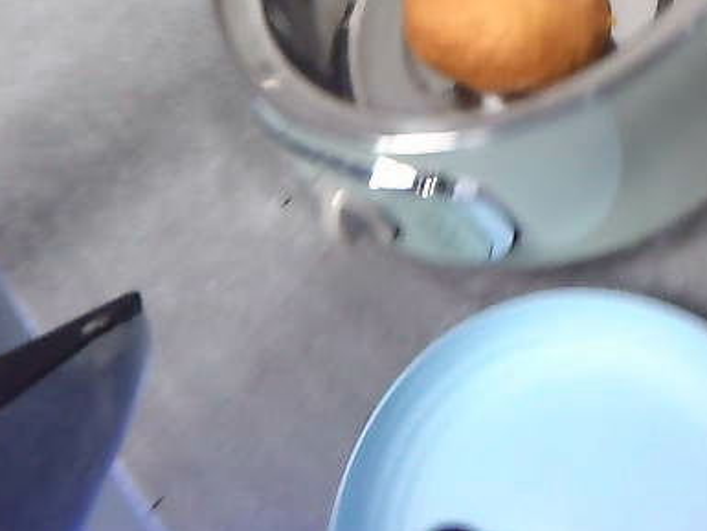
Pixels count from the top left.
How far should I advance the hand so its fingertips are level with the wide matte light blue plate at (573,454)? Roughly 15.8 cm.
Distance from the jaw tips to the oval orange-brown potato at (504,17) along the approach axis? 21.0 cm or so.
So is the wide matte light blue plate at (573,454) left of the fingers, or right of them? Should be right.
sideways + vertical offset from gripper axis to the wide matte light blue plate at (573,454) Shift 5.5 cm to the right and 16.5 cm down.
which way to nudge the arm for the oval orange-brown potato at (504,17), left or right It's right for the oval orange-brown potato at (504,17).
